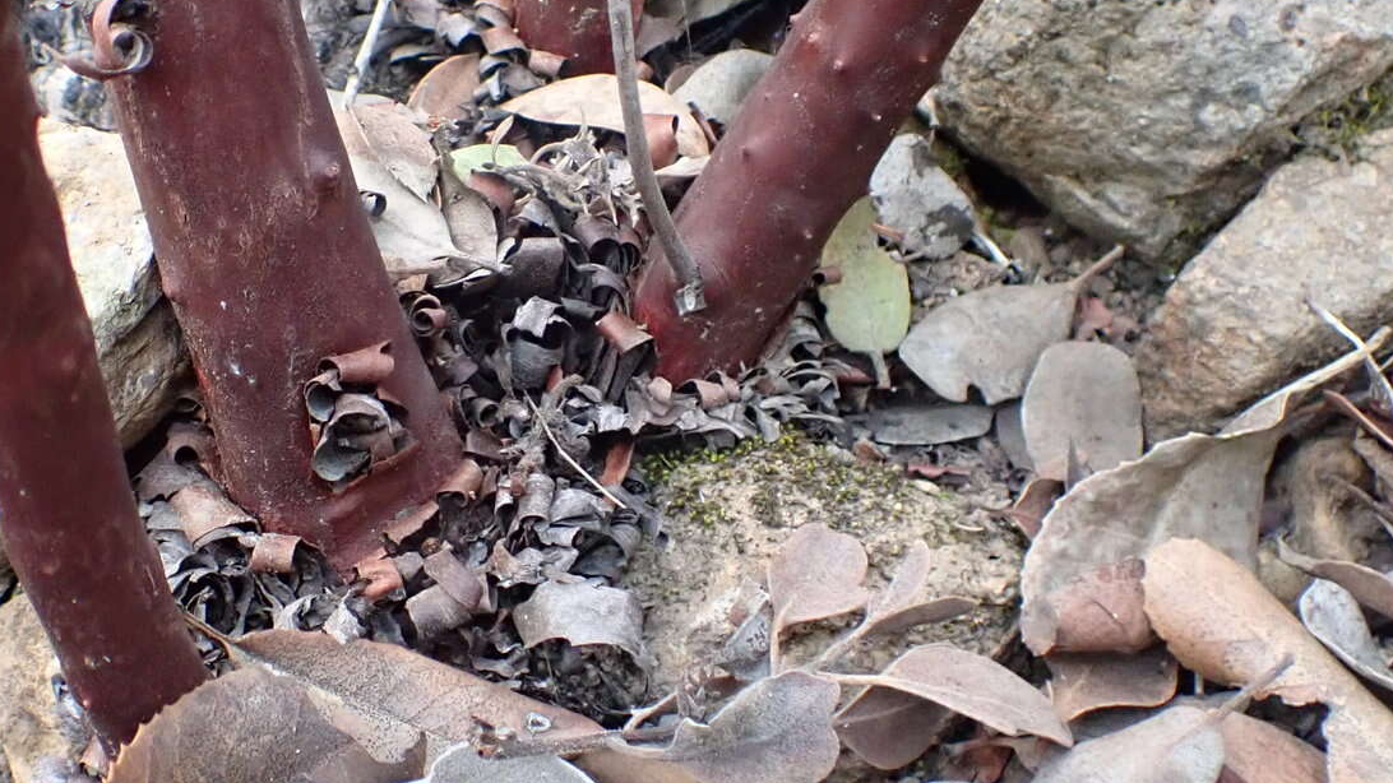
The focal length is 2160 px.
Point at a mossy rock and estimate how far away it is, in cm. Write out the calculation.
Location: (790, 497)
Opposite edges: (635, 555), (1019, 537)
Span in pixels = sqrt((1019 - 635)^2 + (555 - 537)^2) = 384 px
Physical span ≈ 7.4 cm
Distance = focal length * physical span / span in pixels = 2160 * 7.4 / 384 = 41.6 cm
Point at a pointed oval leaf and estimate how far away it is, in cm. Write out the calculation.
Location: (975, 691)
Opposite edges: (892, 659), (1074, 733)
Span in pixels = sqrt((1074 - 892)^2 + (733 - 659)^2) = 196 px
Physical span ≈ 3.4 cm
Distance = focal length * physical span / span in pixels = 2160 * 3.4 / 196 = 37.5 cm
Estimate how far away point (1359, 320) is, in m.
0.425
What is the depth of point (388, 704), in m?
0.375
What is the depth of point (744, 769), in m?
0.352
